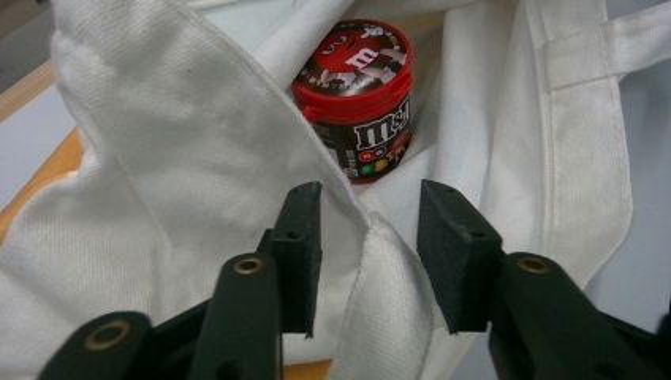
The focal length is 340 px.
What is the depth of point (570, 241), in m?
0.16
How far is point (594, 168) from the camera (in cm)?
16.0
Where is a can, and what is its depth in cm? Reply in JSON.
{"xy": [350, 86], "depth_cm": 16.2}
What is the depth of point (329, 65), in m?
0.17
